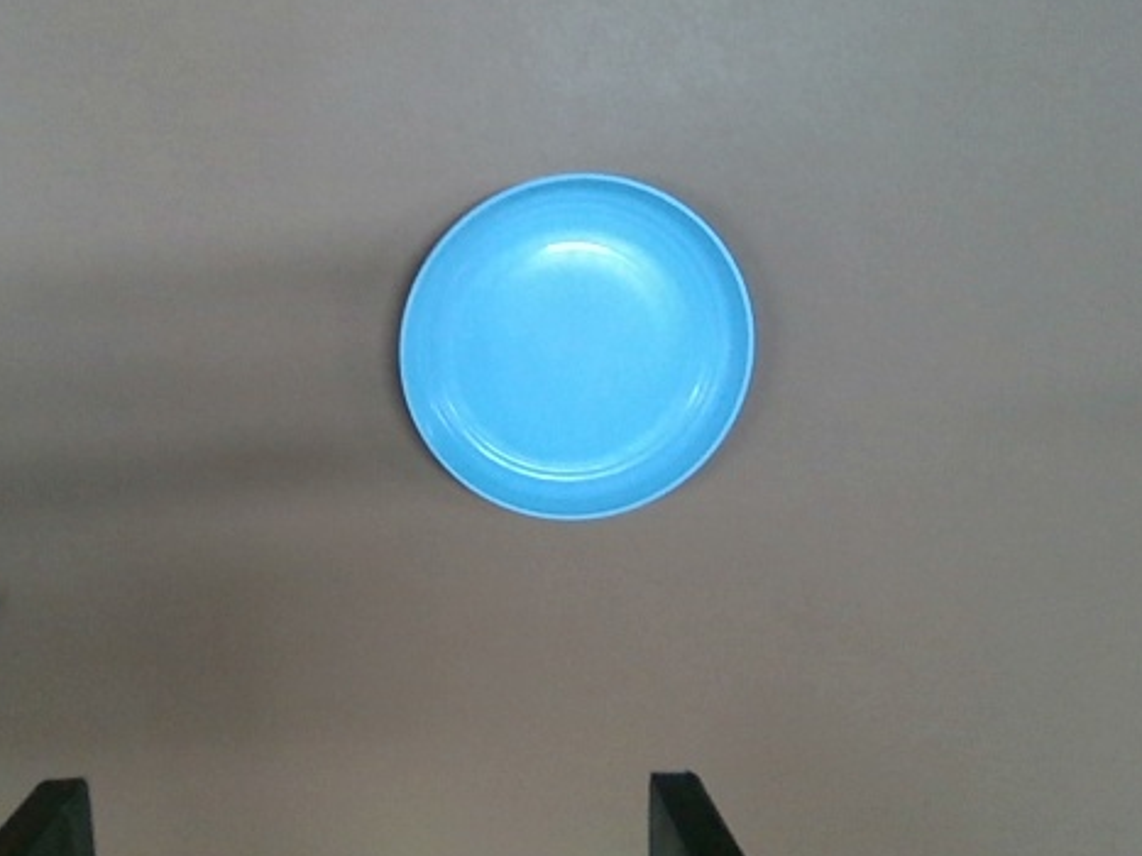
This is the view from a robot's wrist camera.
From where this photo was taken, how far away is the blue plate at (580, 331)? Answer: Its depth is about 544 millimetres.
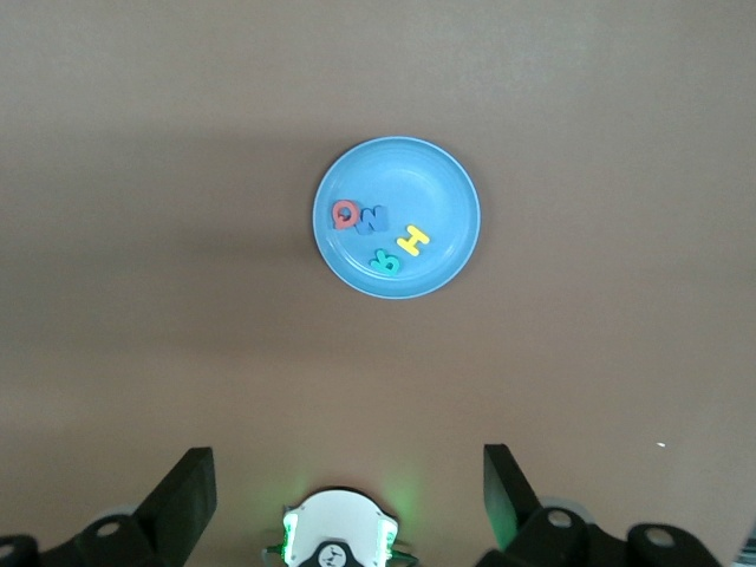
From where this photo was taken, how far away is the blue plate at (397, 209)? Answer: Its depth is about 555 millimetres.
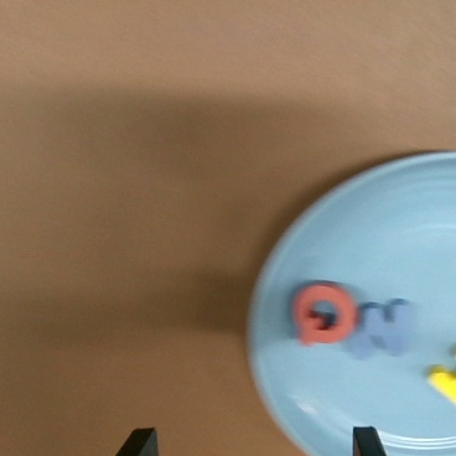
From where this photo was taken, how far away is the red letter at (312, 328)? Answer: Its depth is about 258 millimetres.
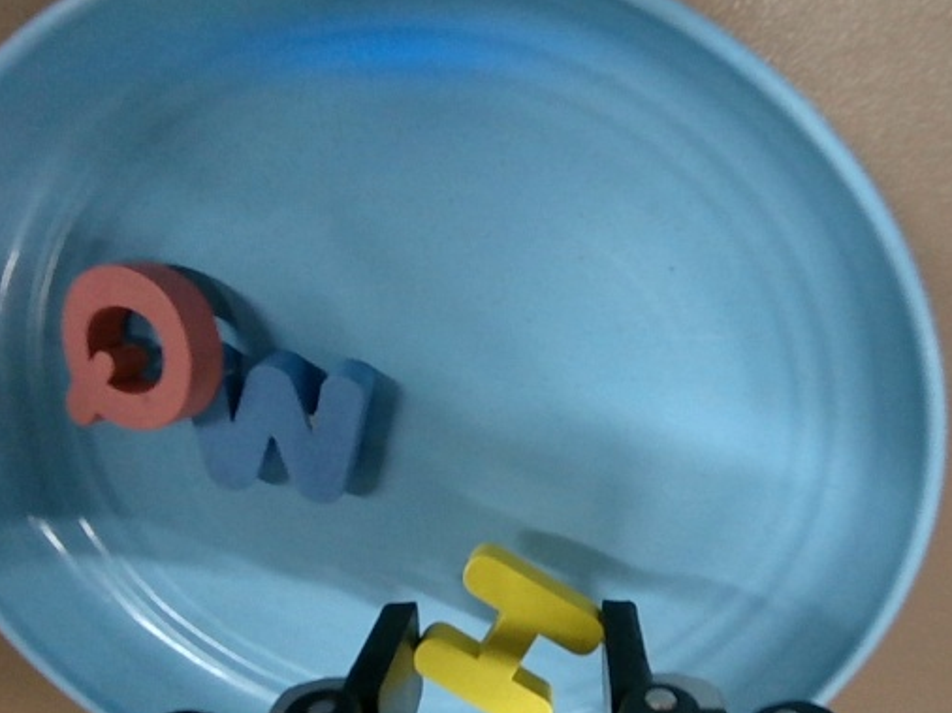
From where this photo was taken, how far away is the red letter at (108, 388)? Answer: Its depth is about 141 millimetres.
